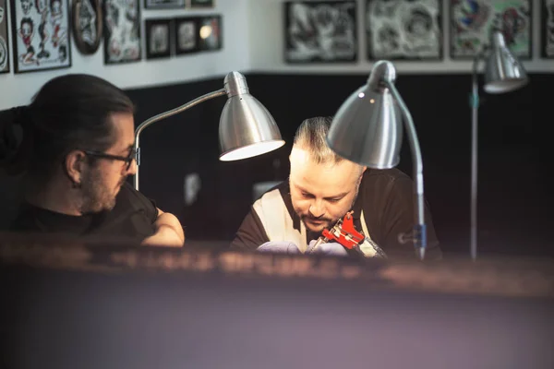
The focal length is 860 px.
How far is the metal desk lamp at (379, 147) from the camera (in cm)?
164.1
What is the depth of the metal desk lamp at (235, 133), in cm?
213.7
